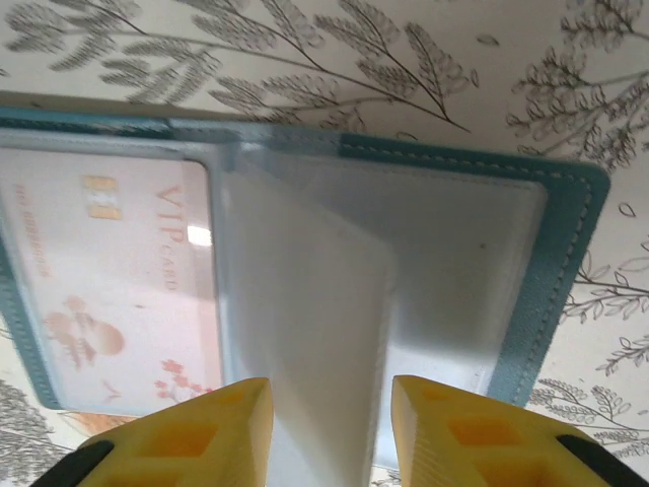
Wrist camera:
Quick sanity check: point x=425, y=320 more than 20cm out from the camera? Answer in JSON. -> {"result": false}
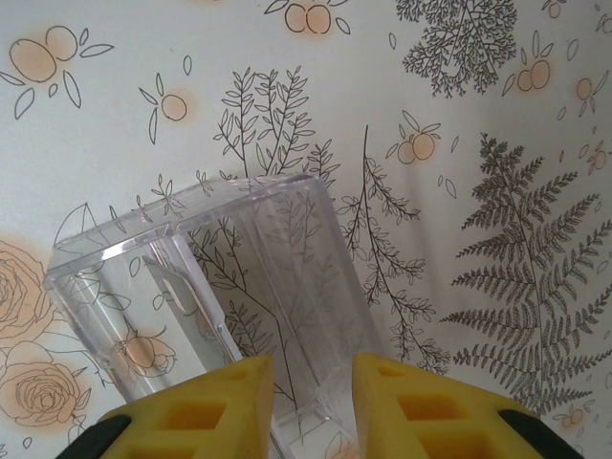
Quick sanity check: point x=241, y=31 more than 7.2cm out from the camera? Answer in JSON. -> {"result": true}
